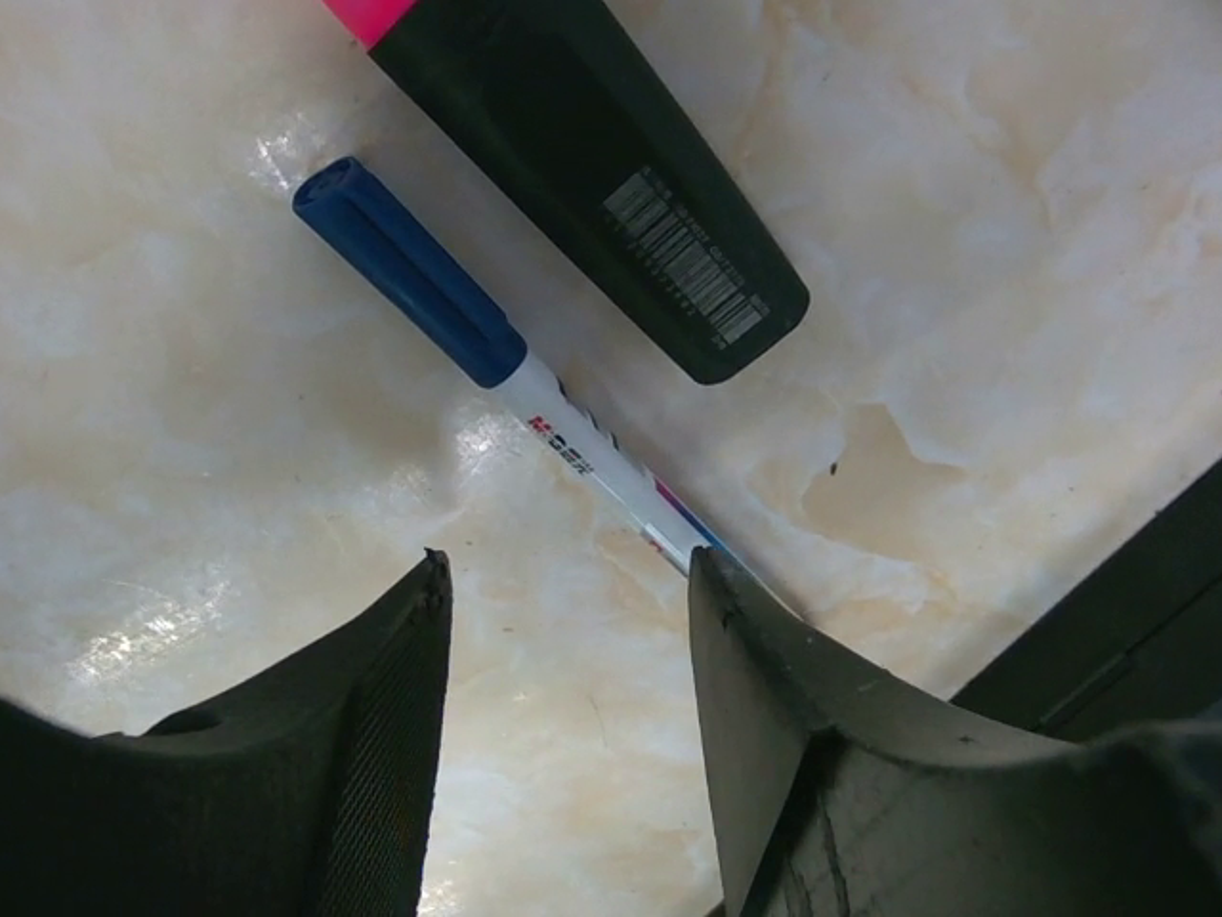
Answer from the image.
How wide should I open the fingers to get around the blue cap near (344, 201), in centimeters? 1 centimeter
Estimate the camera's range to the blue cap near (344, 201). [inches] 5 inches
